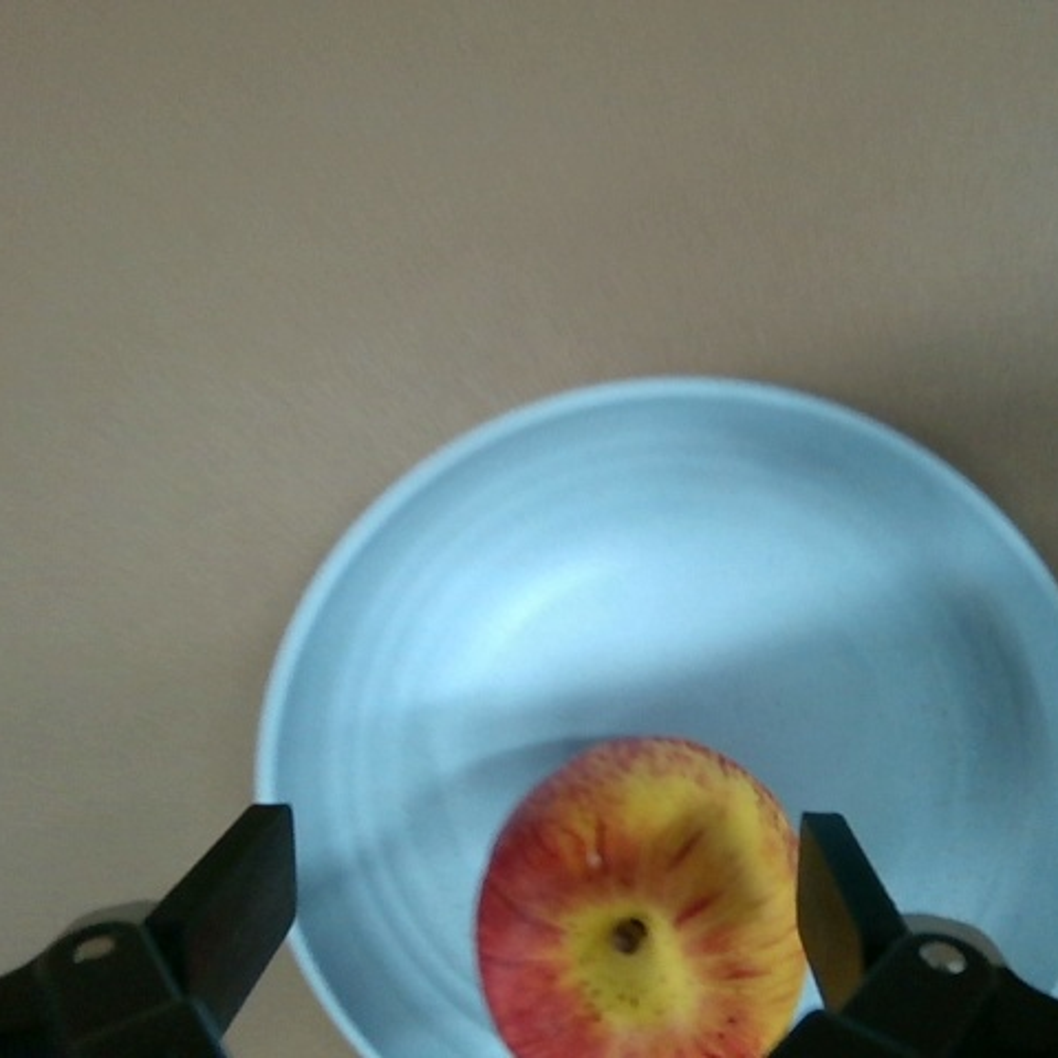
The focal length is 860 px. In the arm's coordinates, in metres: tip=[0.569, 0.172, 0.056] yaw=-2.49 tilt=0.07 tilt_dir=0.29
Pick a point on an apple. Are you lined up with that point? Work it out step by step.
Apple: at (635, 902)
Spot straight below the gripper: (548, 861)
Offset right in the image ≈ 0.017 m
Offset up in the image ≈ -0.008 m
Image right, in the arm's axes = (cos(yaw), sin(yaw)) = (cos(-2.49), sin(-2.49)) = (-0.795, -0.606)
Image up, in the arm's axes = (-sin(yaw), cos(yaw)) = (0.606, -0.795)
Move = offset right × image right + offset up × image up = 0.017 × (-0.795, -0.606) + (-0.008) × (0.606, -0.795) = (-0.018, -0.004) m
New position = tip + move = (0.569, 0.172) + (-0.018, -0.004) = (0.551, 0.168) m
Distance to move = √((-0.018)² + (-0.004)²) = 0.018 m
Lined up (within 0.02 m)? 0.018 < 0.02, so yes
